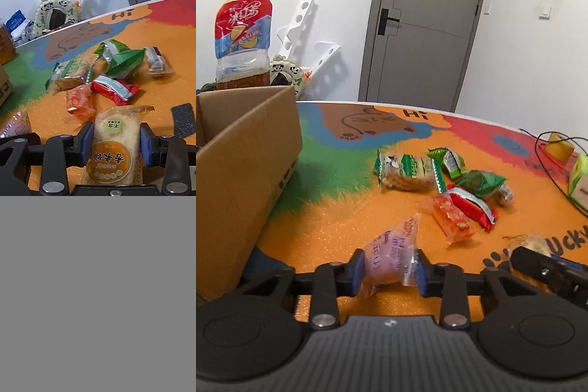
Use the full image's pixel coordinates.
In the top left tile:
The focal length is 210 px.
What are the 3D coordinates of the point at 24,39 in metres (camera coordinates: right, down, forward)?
(-0.671, -0.510, 1.775)

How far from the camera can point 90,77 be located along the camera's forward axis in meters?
0.277

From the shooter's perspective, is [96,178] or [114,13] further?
[114,13]

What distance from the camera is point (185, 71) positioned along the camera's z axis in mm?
234

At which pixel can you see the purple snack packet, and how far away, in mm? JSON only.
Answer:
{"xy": [17, 124], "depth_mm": 212}

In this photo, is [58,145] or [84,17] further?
[84,17]

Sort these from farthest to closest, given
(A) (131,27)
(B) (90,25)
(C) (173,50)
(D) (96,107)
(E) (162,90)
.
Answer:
1. (B) (90,25)
2. (A) (131,27)
3. (C) (173,50)
4. (D) (96,107)
5. (E) (162,90)

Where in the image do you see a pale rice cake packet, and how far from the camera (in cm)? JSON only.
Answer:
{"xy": [115, 144], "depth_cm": 12.4}

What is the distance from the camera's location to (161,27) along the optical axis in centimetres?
34.1

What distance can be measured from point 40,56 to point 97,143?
0.366 metres

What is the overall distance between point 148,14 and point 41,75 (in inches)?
9.91

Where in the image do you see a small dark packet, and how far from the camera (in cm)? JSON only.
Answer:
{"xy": [156, 60], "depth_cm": 23.5}

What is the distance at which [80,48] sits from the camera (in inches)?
15.70

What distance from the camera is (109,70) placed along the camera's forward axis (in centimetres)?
24.4

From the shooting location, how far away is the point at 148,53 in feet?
0.828

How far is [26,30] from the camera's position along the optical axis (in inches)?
68.79

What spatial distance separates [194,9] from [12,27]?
1.990m

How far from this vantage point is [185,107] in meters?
0.193

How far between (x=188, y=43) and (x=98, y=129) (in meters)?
0.215

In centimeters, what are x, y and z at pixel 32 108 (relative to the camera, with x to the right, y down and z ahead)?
(-9.7, 1.6, 30.1)
